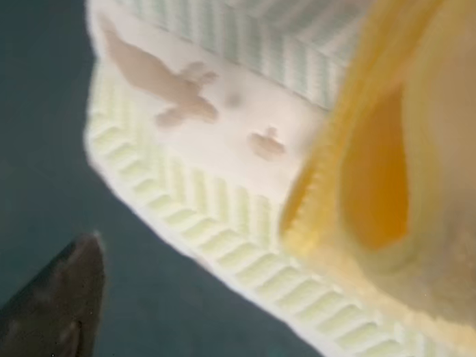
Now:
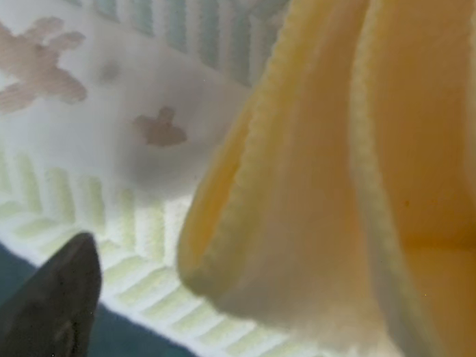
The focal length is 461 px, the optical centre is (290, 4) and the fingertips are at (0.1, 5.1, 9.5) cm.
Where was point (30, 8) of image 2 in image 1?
[184, 56]
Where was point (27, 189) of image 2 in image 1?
[177, 185]
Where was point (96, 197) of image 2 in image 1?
[222, 193]
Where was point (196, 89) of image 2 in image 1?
[291, 112]
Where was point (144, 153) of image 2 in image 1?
[255, 160]
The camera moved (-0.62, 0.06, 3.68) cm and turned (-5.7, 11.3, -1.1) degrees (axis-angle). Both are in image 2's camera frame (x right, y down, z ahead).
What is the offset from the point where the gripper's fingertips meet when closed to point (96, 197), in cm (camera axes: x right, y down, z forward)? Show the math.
In image 1: (222, 193)
Lens distortion: small, but non-square pixels can throw off triangulation
Estimated depth: about 12.0 cm
Right of the camera: about -5.1 cm
Down from the camera: about 4.7 cm
From the fingertips = (right, down, depth) - fingertips = (-5.1, 4.7, 12.0) - (0.1, 5.1, 9.5) = (-5.2, -0.4, 2.5) cm
Would closing now pinch that exact spot? no
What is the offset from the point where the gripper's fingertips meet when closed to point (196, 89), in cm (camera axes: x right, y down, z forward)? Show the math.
In image 1: (291, 112)
Lens distortion: small, but non-square pixels can throw off triangulation
Estimated depth: about 10.9 cm
Right of the camera = (x - centre x) * depth / focal length = (196 - 290) * 10.9 / 461 = -2.2 cm
Down from the camera = (y - centre y) * depth / focal length = (89 - 4) * 10.9 / 461 = 2.0 cm
From the fingertips = (right, down, depth) - fingertips = (-2.2, 2.0, 10.9) - (0.1, 5.1, 9.5) = (-2.3, -3.1, 1.4) cm
Would closing now pinch that exact spot? no
